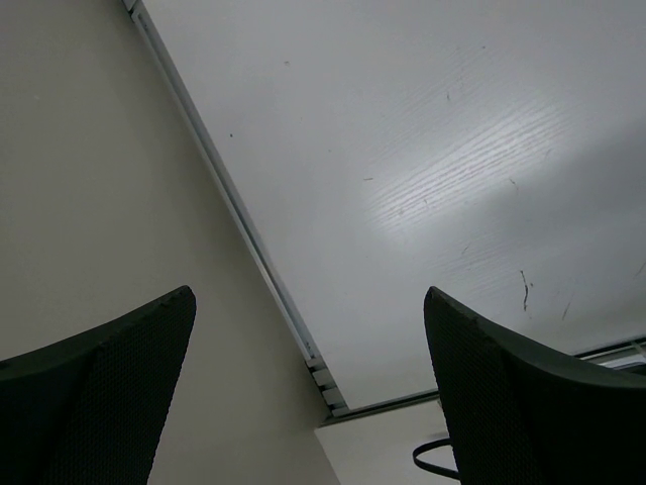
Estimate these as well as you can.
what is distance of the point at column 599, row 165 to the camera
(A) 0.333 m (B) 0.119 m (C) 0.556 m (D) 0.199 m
(A)
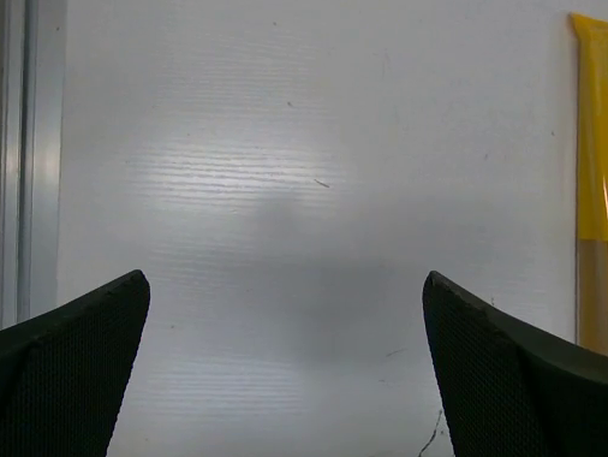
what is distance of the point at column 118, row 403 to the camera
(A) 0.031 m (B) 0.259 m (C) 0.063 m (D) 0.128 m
(D)
